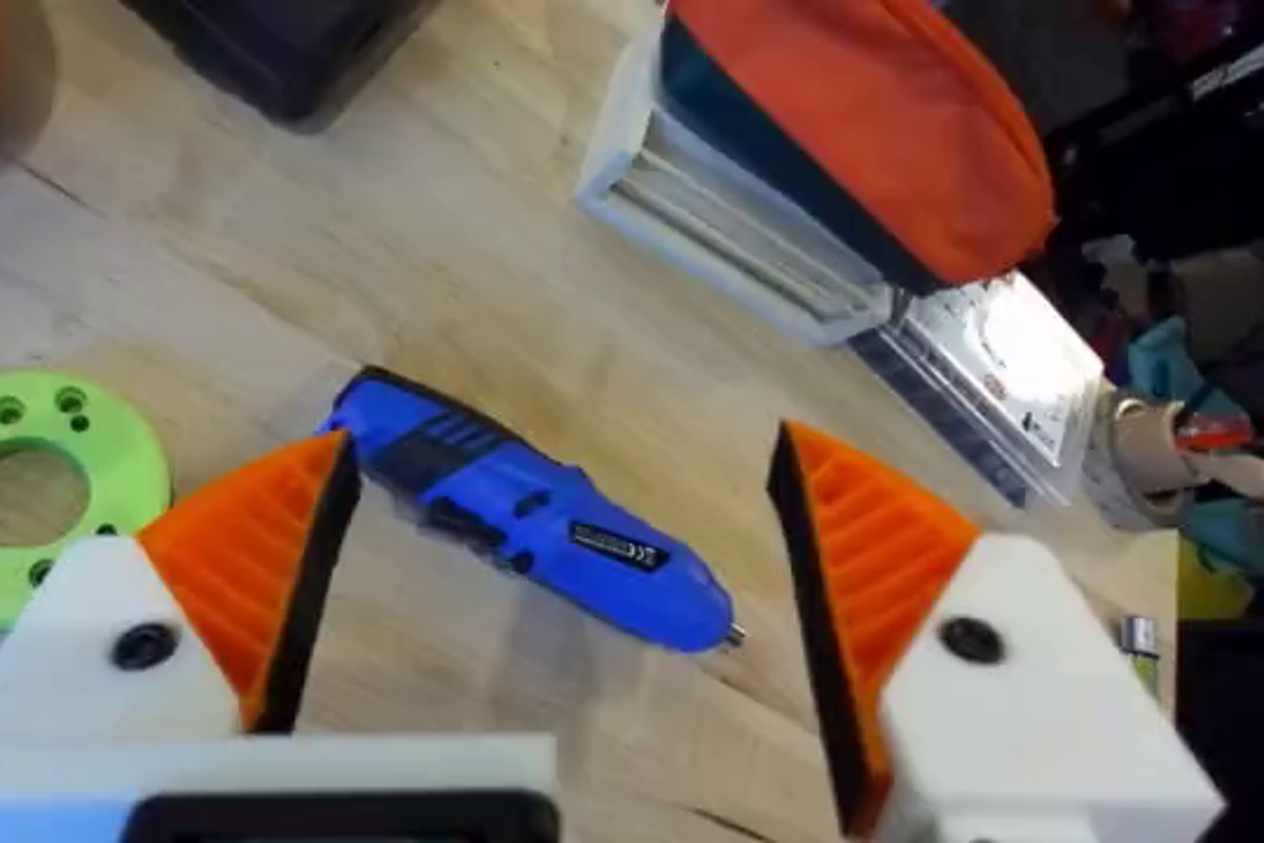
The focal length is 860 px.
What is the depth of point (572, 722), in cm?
37.8
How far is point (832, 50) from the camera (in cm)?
39.9
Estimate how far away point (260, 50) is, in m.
0.348
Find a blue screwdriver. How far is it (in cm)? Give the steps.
Pixel: (539, 521)
Edge pixels: (333, 404), (738, 629)
Size in the image = sqrt((738 - 333)^2 + (629 - 404)^2) = 463 px
Actual size ≈ 20.2 cm
Distance = focal length * actual size / size in the image = 860 * 20.2 / 463 = 37.5 cm
